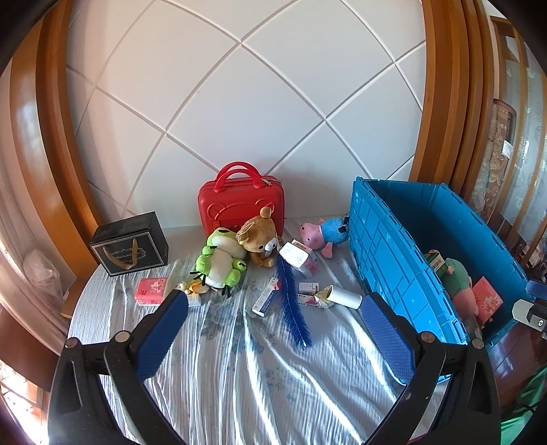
Give me the range from the camera to the surface at [271, 134]. Answer in inches. -> Approximately 27.9 in.
Camera distance of the surface at [393, 119], in inches? -> The surface at [393, 119] sits about 26.9 in away.
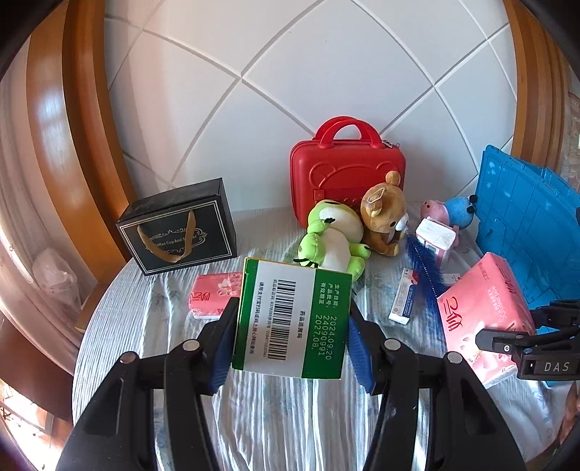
Give me the range from the camera to the surface at [233, 207]. Answer in inches. -> Approximately 29.2 in.
Camera distance of the surface at [257, 78], in inches? -> The surface at [257, 78] sits about 19.0 in away.
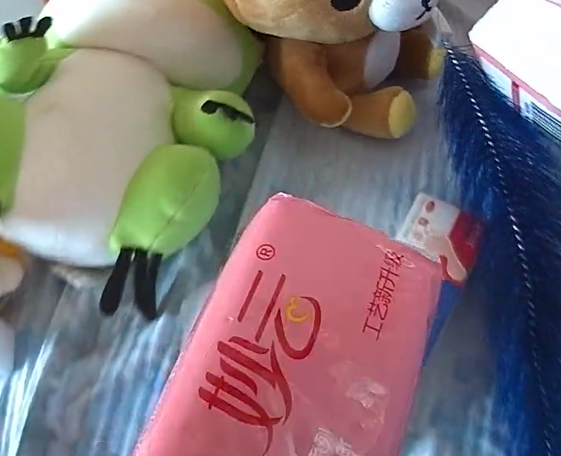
Give me the range from the camera to the surface at [8, 271]. Answer in inches. -> Approximately 8.7 in.
Camera distance of the surface at [263, 121], in inches? -> The surface at [263, 121] sits about 11.0 in away.
